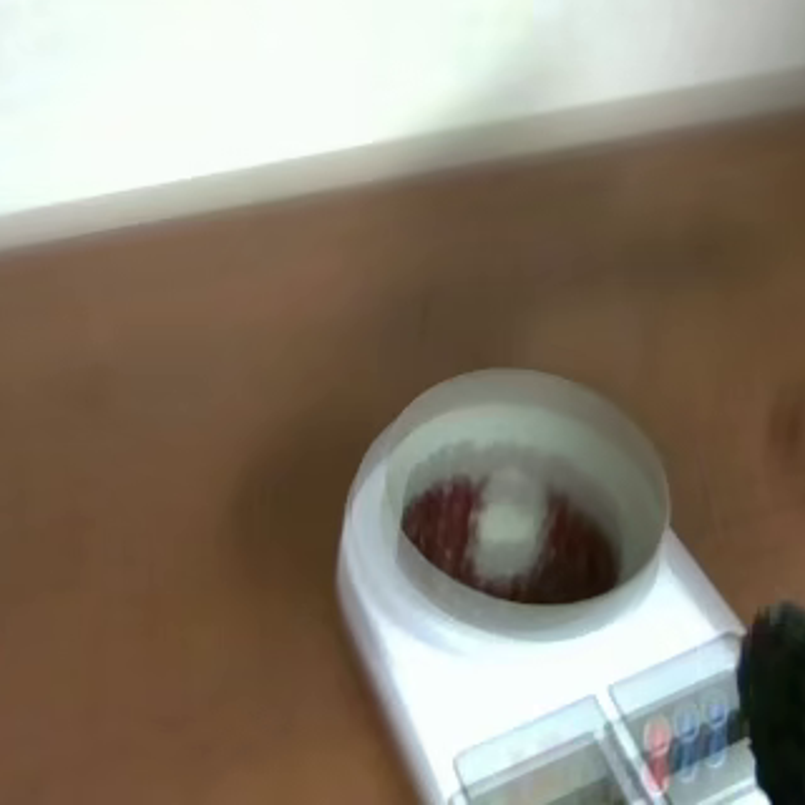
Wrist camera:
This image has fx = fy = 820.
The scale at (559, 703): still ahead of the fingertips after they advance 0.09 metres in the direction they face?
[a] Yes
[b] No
[a] Yes
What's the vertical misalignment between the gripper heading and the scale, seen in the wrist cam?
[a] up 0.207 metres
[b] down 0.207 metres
[b] down 0.207 metres
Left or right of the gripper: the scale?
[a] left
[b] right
[b] right
